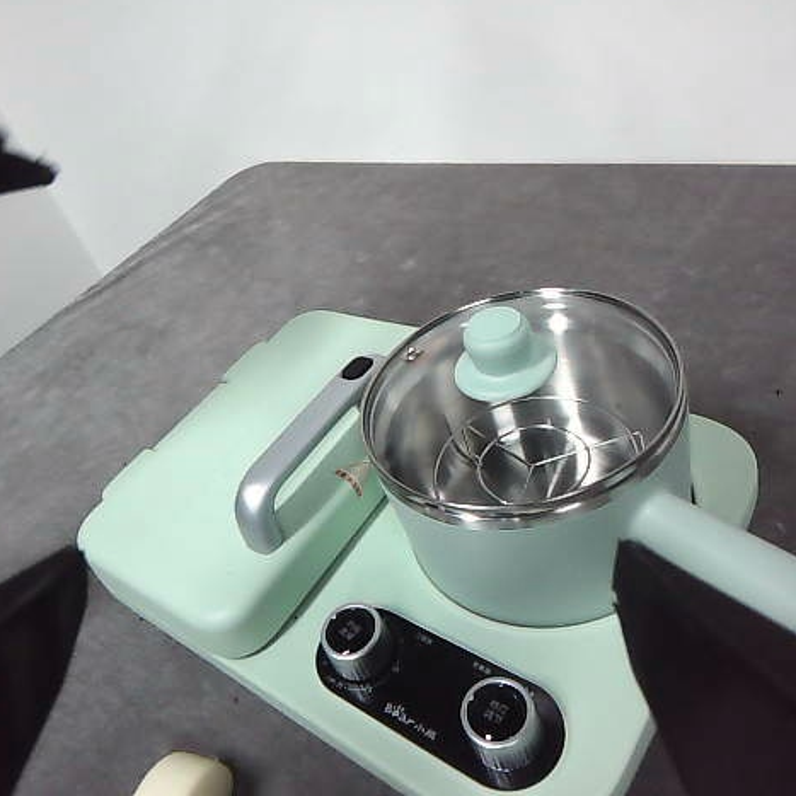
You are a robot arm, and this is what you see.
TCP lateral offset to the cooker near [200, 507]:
left: 9.3 cm
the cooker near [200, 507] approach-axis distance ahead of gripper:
31.3 cm
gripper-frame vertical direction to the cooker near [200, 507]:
down
